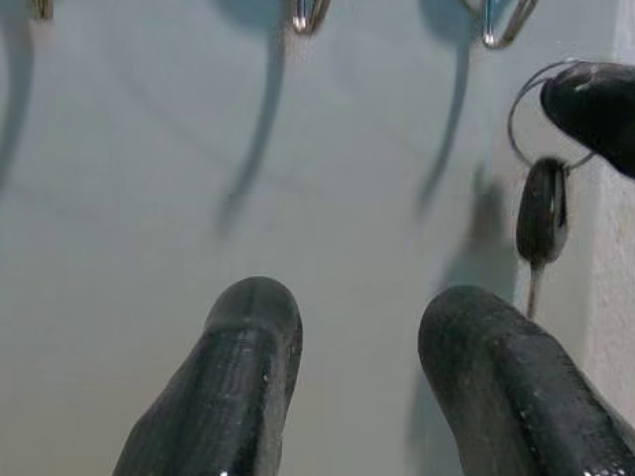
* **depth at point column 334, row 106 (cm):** 16
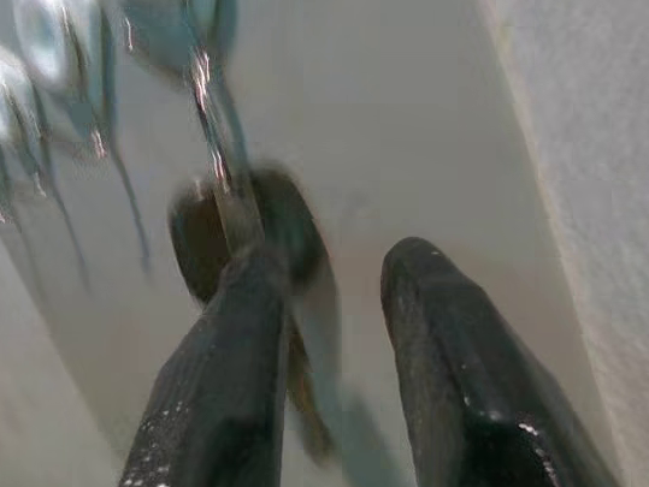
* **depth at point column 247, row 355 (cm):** 6
